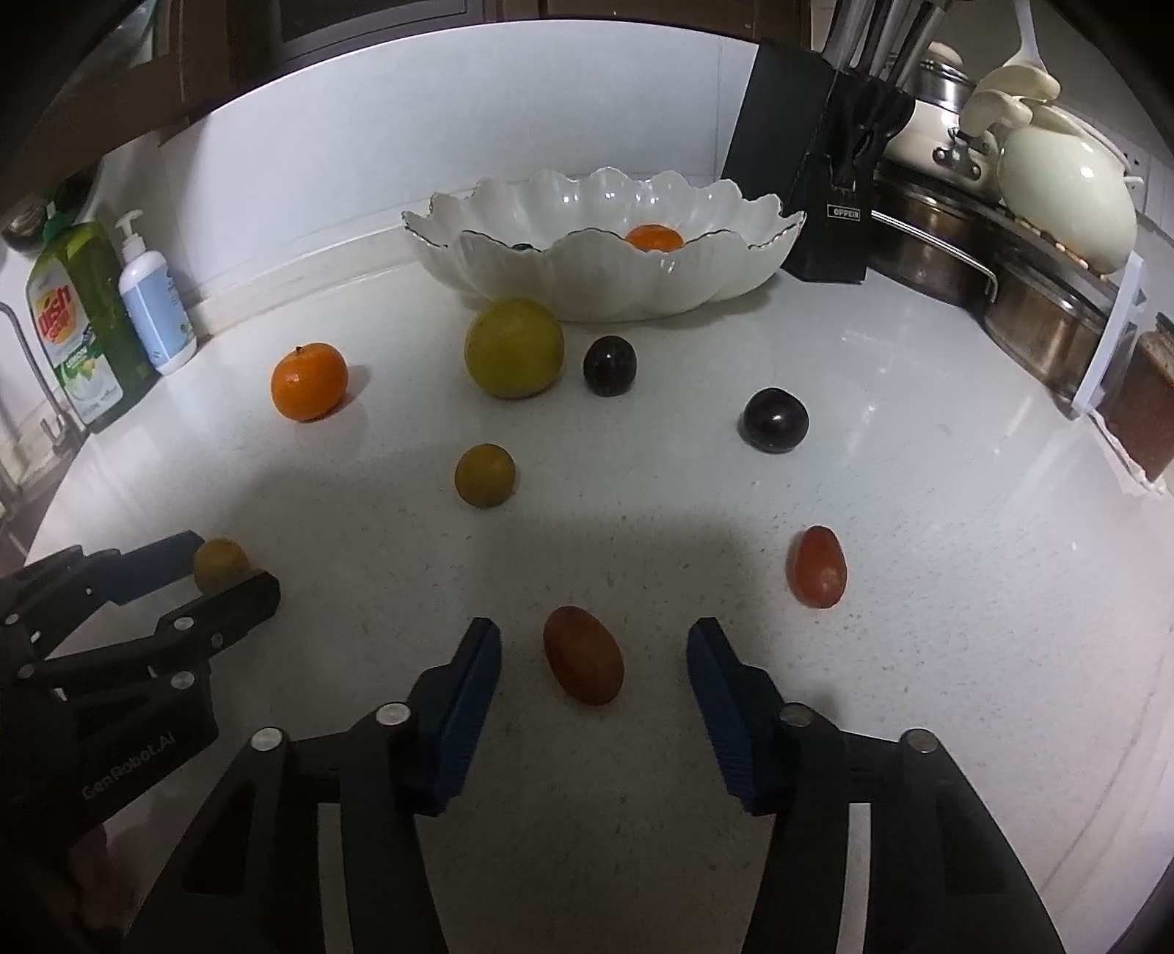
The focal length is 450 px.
### Dragging a cursor across the photo from the right edge to the left edge, which would it pass first, the bright orange mandarin at (309,382) or the oval red-brown tomato-like fruit at (582,665)?
the oval red-brown tomato-like fruit

### Would the claim 'the bright orange mandarin at (309,382) sits to the left of the oval red-brown tomato-like fruit at (582,665) from the camera's view' be accurate?
yes

### Does the bright orange mandarin at (309,382) miss out on being the more distant of it and the oval red-brown tomato-like fruit at (582,665) from the lens?
no

### If a grayscale depth render shows close things white and distant things black, which would be whiter, the small orange mandarin at (654,237) or the oval red-brown tomato-like fruit at (582,665)?
the oval red-brown tomato-like fruit

### If y counts upward from the bottom of the image, does max(y of the small orange mandarin at (654,237), y of the oval red-brown tomato-like fruit at (582,665)) equal the y of the small orange mandarin at (654,237)?
yes

